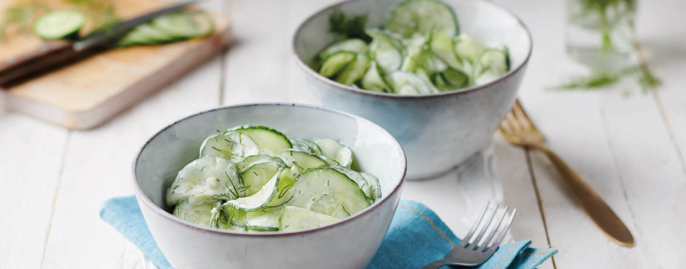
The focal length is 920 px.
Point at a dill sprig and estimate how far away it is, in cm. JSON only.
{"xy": [611, 78], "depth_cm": 78.8}
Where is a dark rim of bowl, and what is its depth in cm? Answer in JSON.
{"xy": [275, 232], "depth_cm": 43.6}
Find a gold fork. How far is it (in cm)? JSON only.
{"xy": [573, 181], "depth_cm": 62.3}
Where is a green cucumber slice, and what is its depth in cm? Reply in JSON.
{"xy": [327, 192], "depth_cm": 48.1}
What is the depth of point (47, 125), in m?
0.704
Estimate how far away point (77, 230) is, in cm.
57.9
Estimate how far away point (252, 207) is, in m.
0.470
